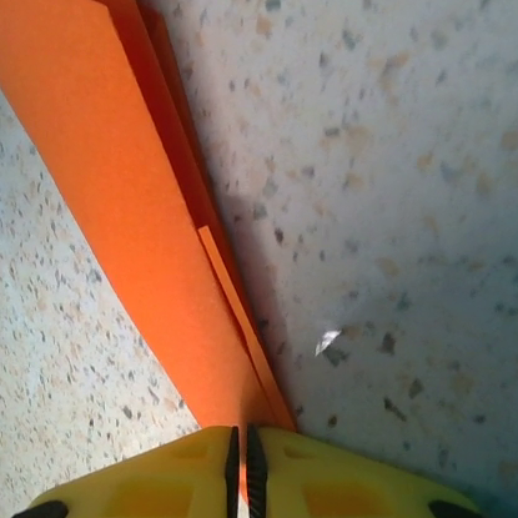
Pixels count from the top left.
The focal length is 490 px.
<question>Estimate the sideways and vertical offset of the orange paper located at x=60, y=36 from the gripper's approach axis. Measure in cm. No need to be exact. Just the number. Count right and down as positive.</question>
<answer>[-4, -7]</answer>
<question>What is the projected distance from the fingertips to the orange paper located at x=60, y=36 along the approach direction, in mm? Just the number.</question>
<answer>41</answer>
